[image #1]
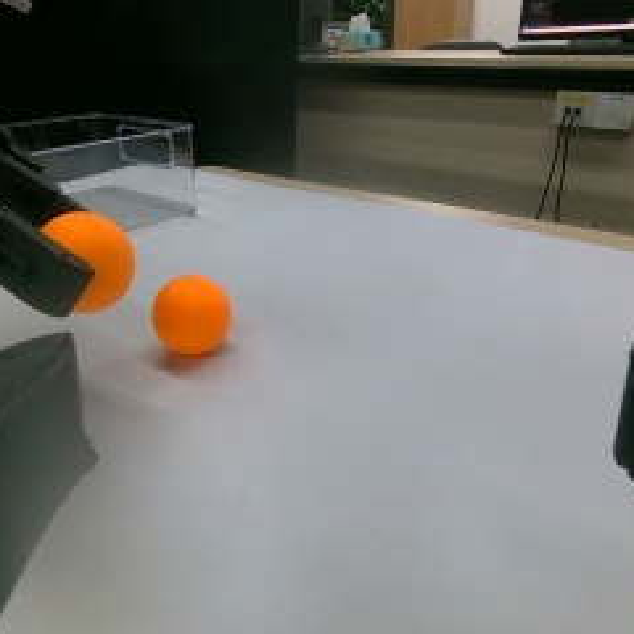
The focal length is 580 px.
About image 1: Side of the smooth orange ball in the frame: left.
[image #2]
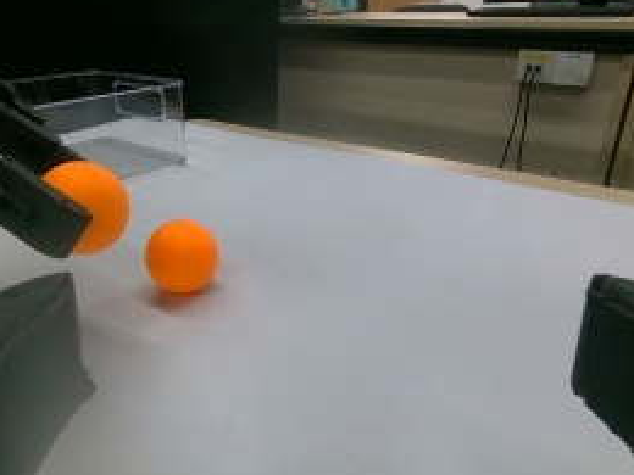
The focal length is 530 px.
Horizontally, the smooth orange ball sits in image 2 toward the left.
